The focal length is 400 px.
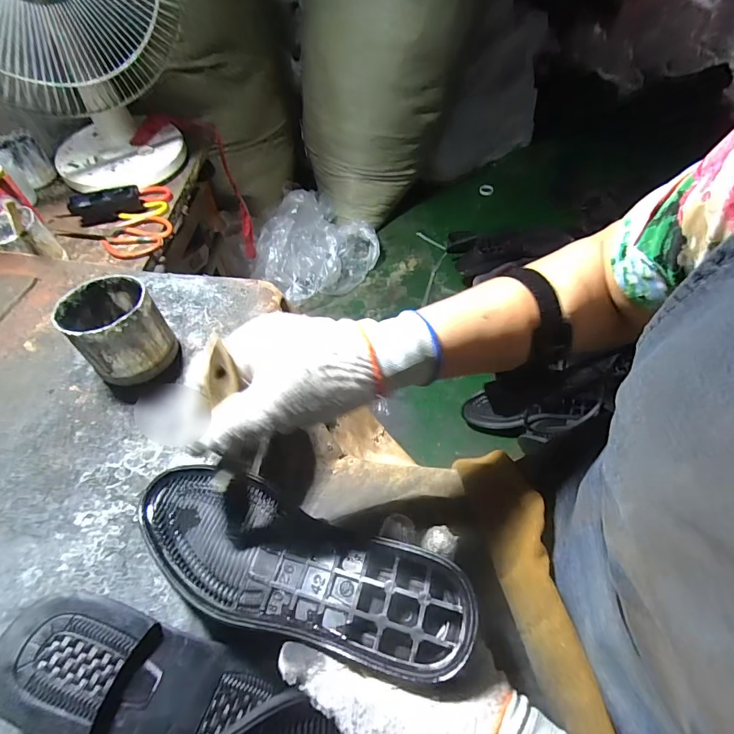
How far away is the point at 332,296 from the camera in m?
1.336

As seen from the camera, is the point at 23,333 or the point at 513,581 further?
the point at 23,333

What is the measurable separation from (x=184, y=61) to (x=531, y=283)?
1.183 metres

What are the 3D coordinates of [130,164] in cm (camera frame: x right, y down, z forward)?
(-47.1, -40.4, 79.5)

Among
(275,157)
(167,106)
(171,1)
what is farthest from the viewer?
(275,157)

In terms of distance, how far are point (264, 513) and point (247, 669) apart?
0.110 metres

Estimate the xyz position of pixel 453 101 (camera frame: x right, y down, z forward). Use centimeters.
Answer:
(30.2, -92.5, 139.0)

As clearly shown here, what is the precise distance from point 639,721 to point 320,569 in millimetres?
222

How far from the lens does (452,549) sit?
0.910ft

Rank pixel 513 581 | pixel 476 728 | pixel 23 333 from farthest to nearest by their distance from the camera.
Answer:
pixel 23 333
pixel 513 581
pixel 476 728

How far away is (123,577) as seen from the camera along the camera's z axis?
1.078 ft

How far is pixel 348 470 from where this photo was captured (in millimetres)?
521

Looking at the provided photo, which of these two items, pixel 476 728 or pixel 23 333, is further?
pixel 23 333

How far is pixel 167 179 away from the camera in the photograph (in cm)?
83.8

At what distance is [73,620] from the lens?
28.1 centimetres

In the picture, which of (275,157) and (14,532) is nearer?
(14,532)

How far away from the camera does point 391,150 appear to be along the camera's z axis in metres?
1.318

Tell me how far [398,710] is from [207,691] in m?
0.148

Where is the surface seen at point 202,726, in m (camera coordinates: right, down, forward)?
(-0.113, 0.246, 0.273)

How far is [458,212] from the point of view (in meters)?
1.657

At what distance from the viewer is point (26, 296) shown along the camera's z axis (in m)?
0.555

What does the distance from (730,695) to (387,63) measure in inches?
56.36

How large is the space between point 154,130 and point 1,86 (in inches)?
12.42
